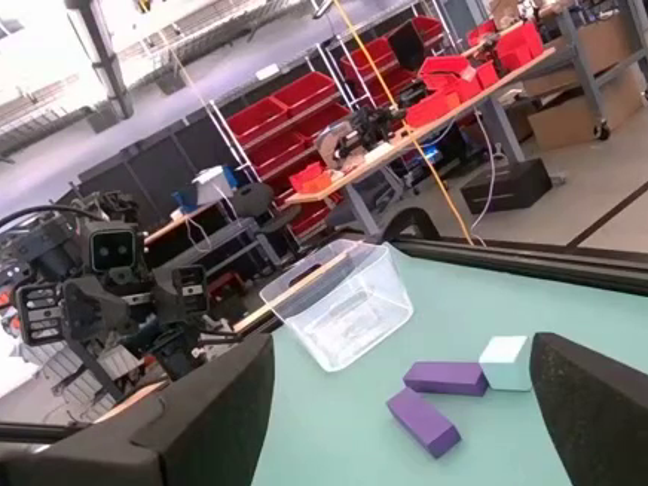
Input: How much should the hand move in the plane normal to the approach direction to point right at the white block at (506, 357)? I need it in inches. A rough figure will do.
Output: 4 inches to the right, then 5 inches down
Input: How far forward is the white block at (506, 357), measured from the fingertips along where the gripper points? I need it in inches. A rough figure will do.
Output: 8 inches
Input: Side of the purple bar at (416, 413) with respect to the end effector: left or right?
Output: right
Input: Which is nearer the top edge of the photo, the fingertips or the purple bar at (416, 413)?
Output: the fingertips
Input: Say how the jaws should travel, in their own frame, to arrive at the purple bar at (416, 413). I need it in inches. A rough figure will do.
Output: 1 inch to the right, then 7 inches down, then 8 inches forward
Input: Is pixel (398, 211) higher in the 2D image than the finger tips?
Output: yes
